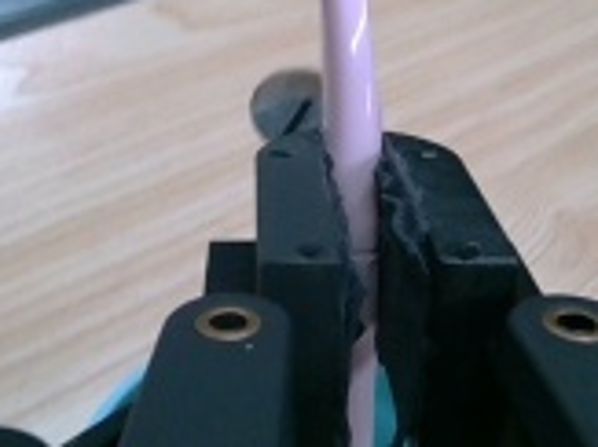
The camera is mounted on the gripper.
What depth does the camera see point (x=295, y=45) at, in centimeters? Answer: About 34.3 centimeters
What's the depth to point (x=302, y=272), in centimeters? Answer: About 7.8 centimeters
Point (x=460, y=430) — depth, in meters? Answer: About 0.084 meters
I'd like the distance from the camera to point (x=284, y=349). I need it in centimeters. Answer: About 7.0 centimeters
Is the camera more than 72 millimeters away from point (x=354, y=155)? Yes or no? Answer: Yes
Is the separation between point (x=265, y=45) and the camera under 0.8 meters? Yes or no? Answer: Yes
